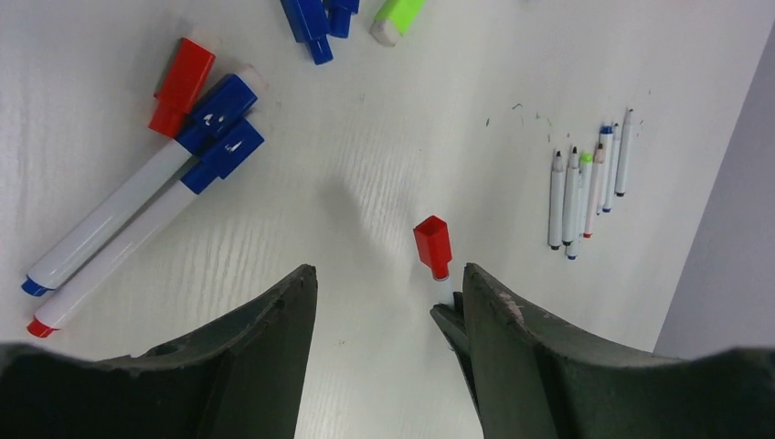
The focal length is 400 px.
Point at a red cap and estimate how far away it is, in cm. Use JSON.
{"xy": [431, 233], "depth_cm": 18.3}
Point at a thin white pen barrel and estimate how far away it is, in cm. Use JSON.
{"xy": [58, 311], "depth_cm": 14.3}
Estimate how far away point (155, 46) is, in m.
0.141
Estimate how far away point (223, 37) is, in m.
0.153
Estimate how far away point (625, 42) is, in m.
0.329
